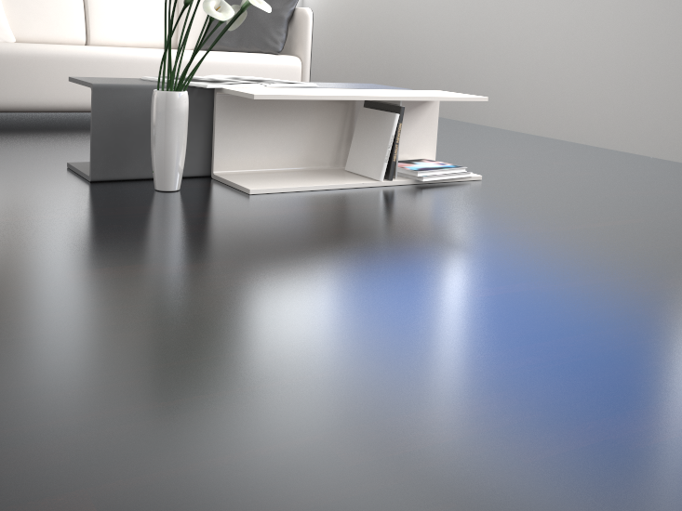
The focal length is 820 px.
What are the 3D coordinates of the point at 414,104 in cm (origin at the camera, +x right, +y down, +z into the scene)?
(29, -59, 317)

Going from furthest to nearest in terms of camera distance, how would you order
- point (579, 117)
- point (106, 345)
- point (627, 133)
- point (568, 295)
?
point (579, 117)
point (627, 133)
point (568, 295)
point (106, 345)

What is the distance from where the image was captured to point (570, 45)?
4402 millimetres

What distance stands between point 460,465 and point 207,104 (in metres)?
1.96

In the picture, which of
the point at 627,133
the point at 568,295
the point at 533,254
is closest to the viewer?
the point at 568,295

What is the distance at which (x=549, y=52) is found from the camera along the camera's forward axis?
4.55 meters

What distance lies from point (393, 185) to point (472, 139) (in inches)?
62.9

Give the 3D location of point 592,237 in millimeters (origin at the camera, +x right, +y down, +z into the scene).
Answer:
(692, -50, 2255)

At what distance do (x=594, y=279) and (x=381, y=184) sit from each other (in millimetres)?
1105

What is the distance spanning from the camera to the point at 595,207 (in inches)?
105

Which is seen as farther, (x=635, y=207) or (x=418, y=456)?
(x=635, y=207)

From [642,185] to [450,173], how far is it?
0.80 m

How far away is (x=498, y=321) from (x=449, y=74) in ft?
13.3

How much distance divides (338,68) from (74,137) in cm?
341

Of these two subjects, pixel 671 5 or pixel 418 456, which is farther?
pixel 671 5

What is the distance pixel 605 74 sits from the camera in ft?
13.8

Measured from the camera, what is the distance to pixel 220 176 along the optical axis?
108 inches

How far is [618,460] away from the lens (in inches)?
42.1

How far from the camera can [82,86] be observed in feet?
13.1

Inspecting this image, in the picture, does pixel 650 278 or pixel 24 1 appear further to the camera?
pixel 24 1

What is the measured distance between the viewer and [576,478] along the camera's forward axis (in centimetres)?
102

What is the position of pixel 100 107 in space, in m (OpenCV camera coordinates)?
(-0.76, -0.47, 2.56)

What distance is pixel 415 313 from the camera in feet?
5.14
